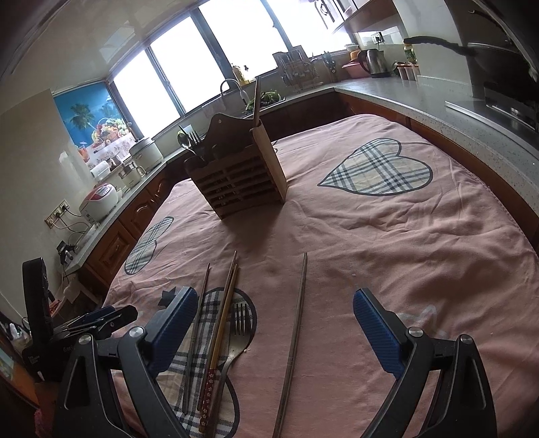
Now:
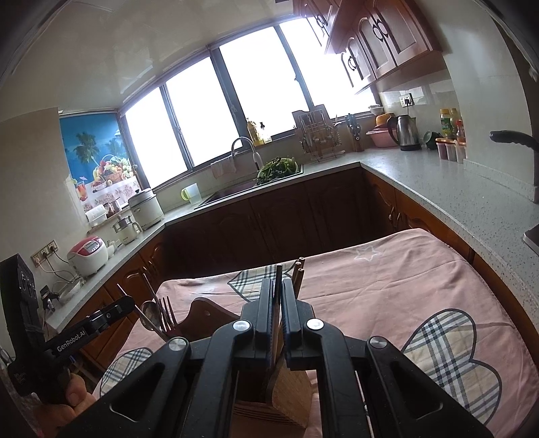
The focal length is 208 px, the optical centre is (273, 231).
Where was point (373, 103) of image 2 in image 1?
[348, 42]
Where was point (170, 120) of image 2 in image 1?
[159, 76]
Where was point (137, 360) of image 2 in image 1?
[158, 228]
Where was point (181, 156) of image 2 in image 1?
[173, 105]
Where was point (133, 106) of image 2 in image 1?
[120, 71]
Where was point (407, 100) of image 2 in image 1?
[377, 38]
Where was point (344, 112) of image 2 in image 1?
[320, 51]
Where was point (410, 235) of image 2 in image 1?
[359, 116]
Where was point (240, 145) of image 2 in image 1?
[227, 87]
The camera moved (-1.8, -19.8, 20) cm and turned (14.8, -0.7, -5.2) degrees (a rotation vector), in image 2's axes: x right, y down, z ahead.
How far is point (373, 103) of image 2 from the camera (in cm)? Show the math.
Same point in image 1: (348, 42)
Lens distortion: too large to triangulate
Depth ~ 148.5 cm
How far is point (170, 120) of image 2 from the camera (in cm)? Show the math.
Same point in image 1: (159, 76)
Lens distortion: too large to triangulate
Depth ~ 178.5 cm
